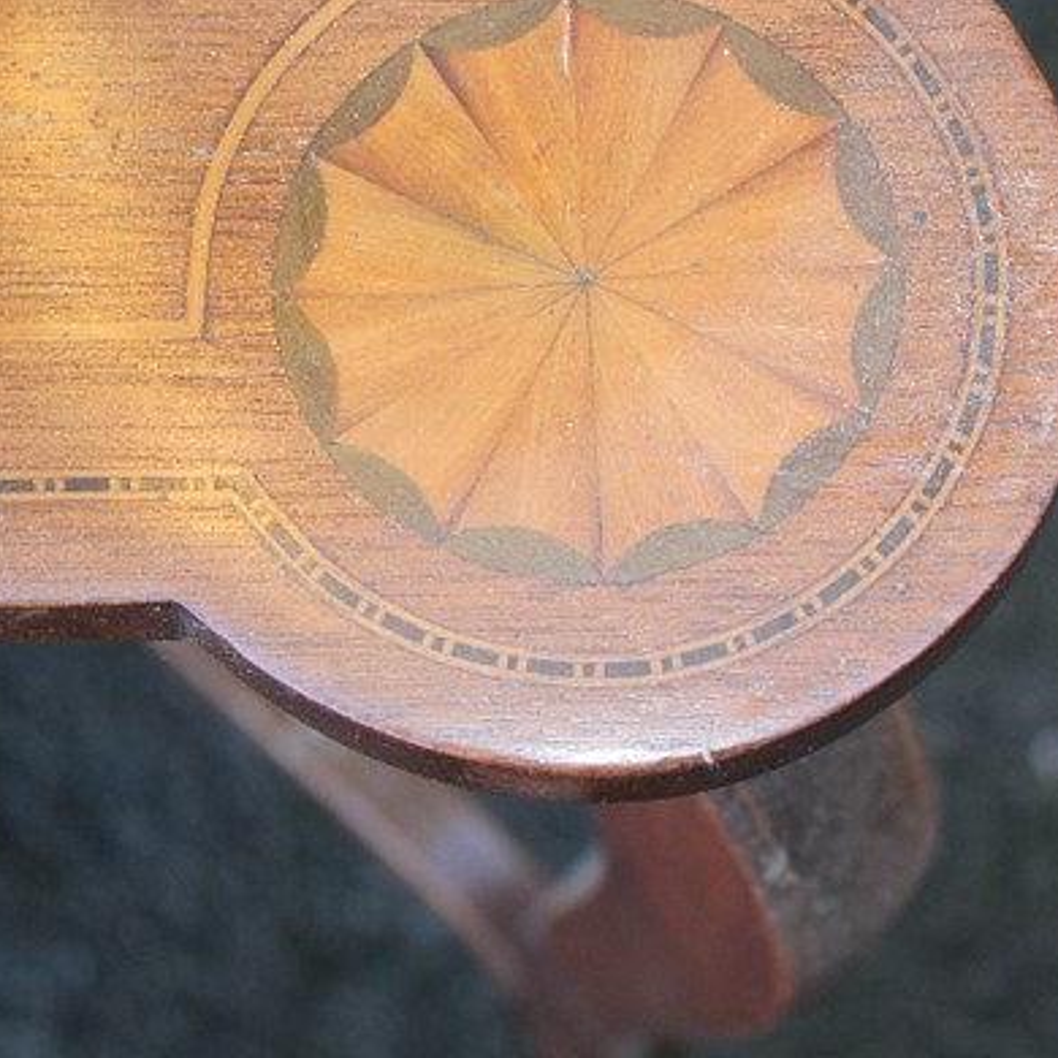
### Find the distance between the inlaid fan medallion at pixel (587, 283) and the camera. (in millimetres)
442 mm.

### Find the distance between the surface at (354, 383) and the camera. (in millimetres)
442 mm.

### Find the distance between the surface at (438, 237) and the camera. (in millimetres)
445 mm.

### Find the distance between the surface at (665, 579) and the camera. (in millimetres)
433 mm.

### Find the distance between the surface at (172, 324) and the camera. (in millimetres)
446 mm.

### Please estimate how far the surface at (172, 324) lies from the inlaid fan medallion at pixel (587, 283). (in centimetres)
4.6 cm.

